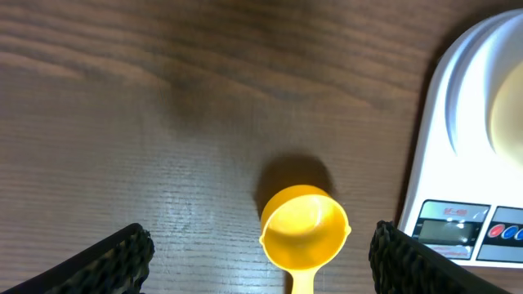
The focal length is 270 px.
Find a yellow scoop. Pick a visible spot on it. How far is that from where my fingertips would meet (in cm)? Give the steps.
Where the fingertips would meet: pixel (260, 241), depth ~ 9.5 cm
Yellow scoop: pixel (305, 237), depth ~ 22.1 cm
Ahead = object depth - fingertip depth = 22.1 - 9.5 = 12.6 cm
Right of the fingertips ~ 3.6 cm
Down from the fingertips ~ 4.1 cm
Straight-line distance = sqrt(ahead**2 + right**2 + down**2) = sqrt(12.6**2 + 3.6**2 + 4.1**2) = 13.7 cm
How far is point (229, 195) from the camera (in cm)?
21.1
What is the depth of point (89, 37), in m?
0.180
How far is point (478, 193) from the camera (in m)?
0.224
